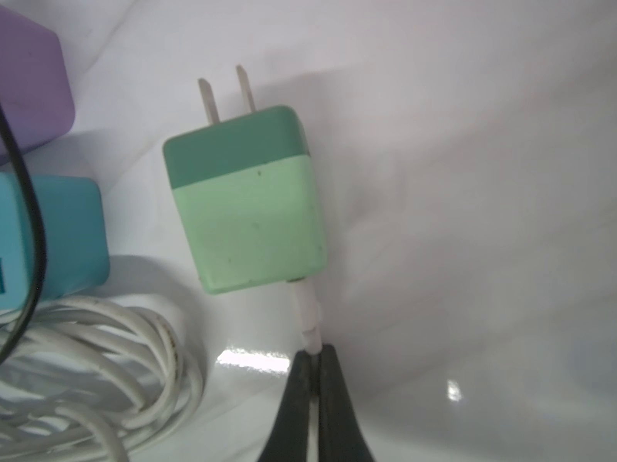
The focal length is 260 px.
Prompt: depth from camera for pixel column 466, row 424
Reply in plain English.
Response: Pixel column 466, row 424 is at a depth of 9.1 cm.

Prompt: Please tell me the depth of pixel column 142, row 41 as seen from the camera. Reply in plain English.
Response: Pixel column 142, row 41 has a depth from the camera of 10.2 cm.

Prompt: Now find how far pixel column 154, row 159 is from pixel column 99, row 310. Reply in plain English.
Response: In the real scene, pixel column 99, row 310 and pixel column 154, row 159 are separated by 5.8 cm, point to point.

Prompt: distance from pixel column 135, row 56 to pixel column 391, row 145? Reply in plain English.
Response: The segment joining pixel column 135, row 56 and pixel column 391, row 145 has a length of 10.9 cm.

